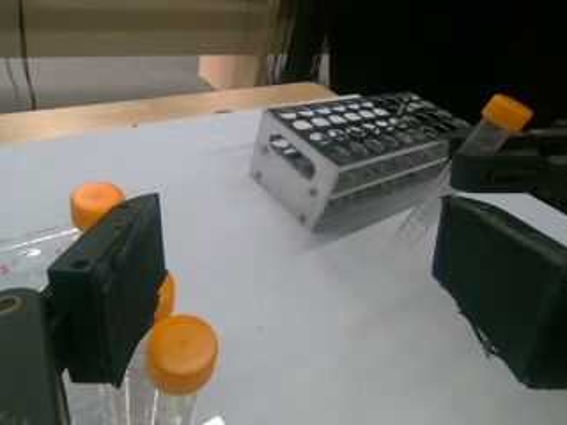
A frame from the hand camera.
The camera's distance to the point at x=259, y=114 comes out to 52.3 cm.
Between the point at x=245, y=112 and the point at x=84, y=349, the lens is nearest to the point at x=84, y=349.
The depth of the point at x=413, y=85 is 125.2 cm.
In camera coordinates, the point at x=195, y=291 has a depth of 27.3 cm.
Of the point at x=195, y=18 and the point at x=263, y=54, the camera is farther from the point at x=263, y=54.
